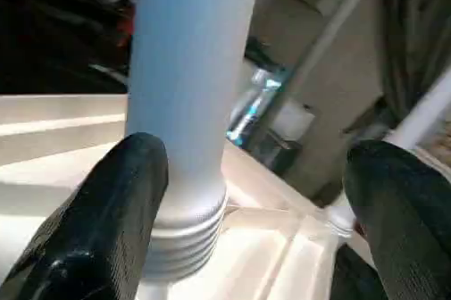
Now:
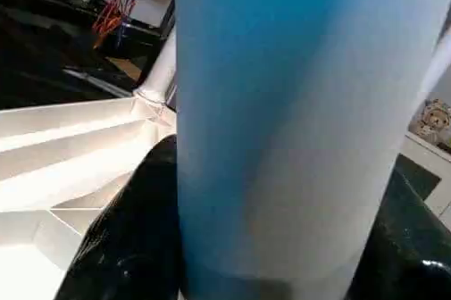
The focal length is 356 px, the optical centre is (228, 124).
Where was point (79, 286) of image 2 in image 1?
on the gripper
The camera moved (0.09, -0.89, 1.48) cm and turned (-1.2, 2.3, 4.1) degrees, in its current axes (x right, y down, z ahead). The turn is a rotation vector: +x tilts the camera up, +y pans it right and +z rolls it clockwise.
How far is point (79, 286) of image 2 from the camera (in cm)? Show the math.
Same point in image 1: it moves with the camera, so can't triangulate
Estimated depth ≈ 5.7 cm
